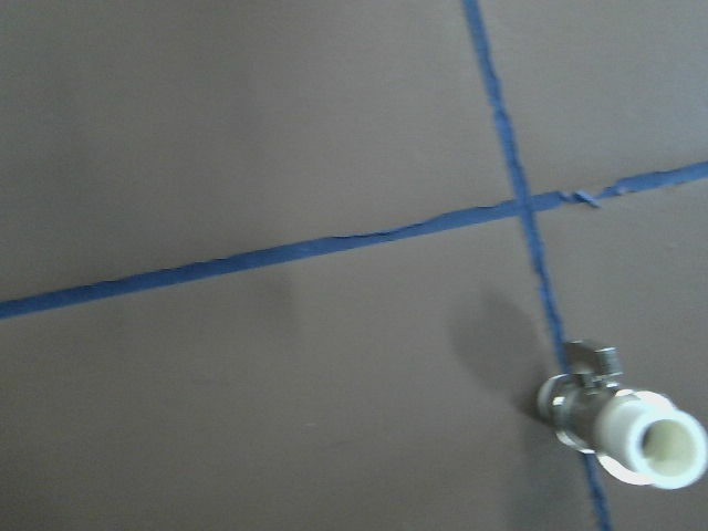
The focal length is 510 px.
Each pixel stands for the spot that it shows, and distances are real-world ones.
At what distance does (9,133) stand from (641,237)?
40.3cm

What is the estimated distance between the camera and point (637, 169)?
321 millimetres

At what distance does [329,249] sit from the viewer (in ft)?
1.051

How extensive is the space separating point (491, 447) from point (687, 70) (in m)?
0.266

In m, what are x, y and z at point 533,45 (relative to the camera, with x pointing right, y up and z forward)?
(0.112, 0.140, 0.322)

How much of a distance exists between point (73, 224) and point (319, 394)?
18.4cm

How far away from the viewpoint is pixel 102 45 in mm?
321

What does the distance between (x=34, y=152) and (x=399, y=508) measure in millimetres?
320

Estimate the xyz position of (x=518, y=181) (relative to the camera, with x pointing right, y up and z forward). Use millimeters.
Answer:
(102, 54, 322)

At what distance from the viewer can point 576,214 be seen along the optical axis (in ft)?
1.060

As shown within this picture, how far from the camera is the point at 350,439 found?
0.317m

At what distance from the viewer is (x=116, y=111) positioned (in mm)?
323

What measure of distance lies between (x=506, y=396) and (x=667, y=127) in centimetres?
19.6

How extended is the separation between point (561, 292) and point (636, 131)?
112mm

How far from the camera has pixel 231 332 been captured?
1.035 feet

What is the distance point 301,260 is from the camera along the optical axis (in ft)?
1.057

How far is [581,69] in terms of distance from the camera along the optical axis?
325 millimetres

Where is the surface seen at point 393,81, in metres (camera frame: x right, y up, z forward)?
(0.024, 0.118, 0.324)
